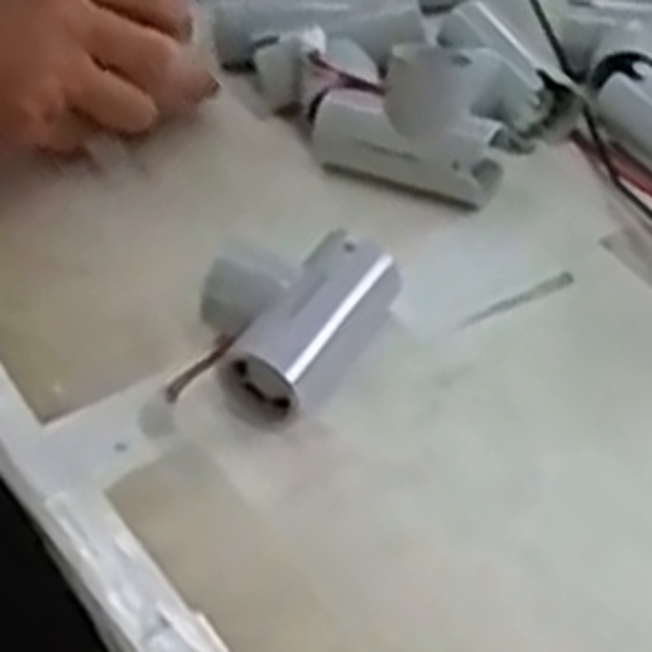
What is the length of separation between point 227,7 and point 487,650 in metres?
0.334

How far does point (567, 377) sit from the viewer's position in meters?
0.581

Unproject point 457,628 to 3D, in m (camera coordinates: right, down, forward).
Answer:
(0.040, 0.091, 0.491)

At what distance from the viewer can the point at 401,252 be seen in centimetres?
62.8

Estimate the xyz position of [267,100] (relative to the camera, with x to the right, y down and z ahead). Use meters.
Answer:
(-0.025, -0.098, 0.690)

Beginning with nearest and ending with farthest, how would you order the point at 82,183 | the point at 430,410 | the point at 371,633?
the point at 371,633 < the point at 430,410 < the point at 82,183

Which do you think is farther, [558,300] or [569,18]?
[569,18]

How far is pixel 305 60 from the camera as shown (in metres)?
0.669

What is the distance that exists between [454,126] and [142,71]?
134 millimetres

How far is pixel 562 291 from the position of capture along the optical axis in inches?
24.04

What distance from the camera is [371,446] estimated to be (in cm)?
55.5

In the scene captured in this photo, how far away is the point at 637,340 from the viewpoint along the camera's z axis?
0.592 meters

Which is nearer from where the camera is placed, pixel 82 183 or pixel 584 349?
pixel 584 349

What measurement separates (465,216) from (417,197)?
0.080 feet

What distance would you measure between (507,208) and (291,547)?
197 mm

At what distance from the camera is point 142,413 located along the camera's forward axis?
56.2cm

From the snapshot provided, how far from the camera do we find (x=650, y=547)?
1.683 feet

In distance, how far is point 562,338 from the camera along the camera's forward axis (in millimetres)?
594

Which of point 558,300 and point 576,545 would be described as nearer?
point 576,545

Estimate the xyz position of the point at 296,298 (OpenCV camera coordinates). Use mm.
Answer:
(-10, -10, 555)

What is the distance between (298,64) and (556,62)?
119 millimetres

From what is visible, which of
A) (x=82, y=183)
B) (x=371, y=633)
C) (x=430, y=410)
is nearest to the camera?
(x=371, y=633)
